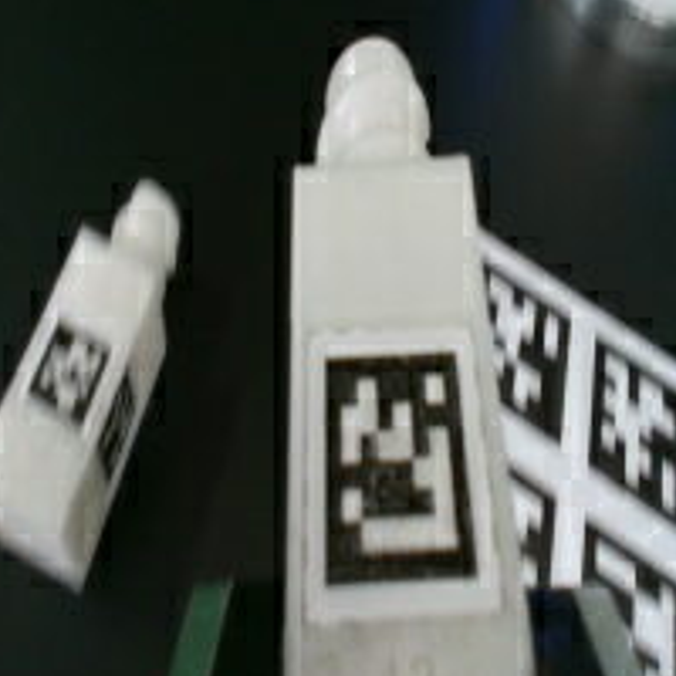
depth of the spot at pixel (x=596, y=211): 29.7 centimetres
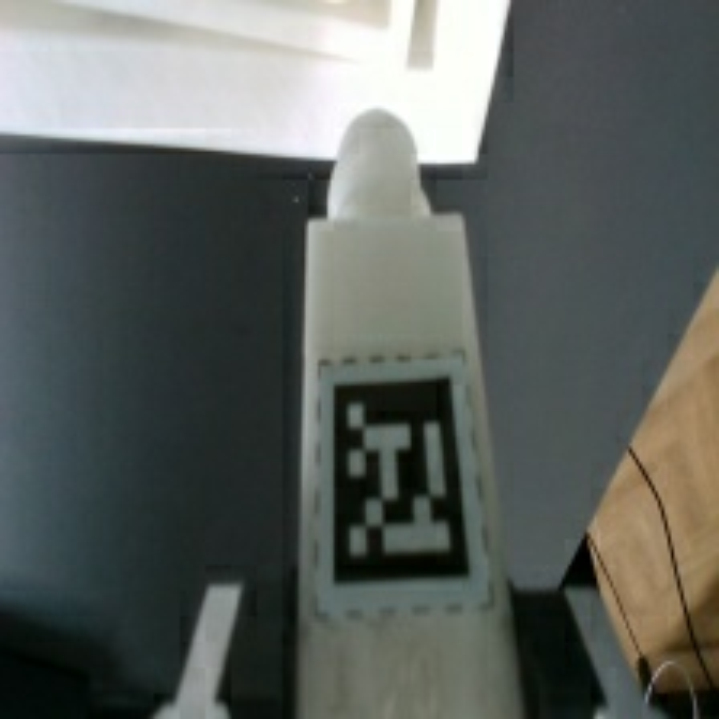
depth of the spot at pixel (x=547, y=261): 24.0 centimetres
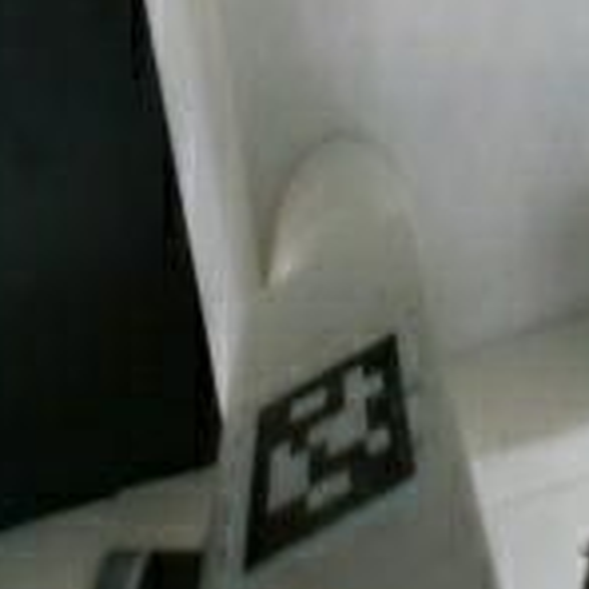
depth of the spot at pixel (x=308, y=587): 6.7 centimetres
